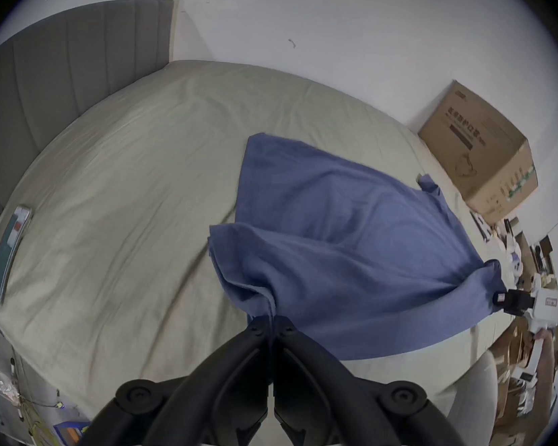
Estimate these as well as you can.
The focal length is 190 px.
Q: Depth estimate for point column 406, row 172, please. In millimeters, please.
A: 455 mm.
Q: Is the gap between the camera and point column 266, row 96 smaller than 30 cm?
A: No.
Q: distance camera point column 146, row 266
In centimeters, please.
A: 15.8 cm.
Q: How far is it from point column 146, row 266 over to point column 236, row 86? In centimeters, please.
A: 55.6 cm.
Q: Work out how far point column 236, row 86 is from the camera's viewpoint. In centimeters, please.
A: 47.6 cm.
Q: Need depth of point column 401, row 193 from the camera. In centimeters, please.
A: 35.6 cm.
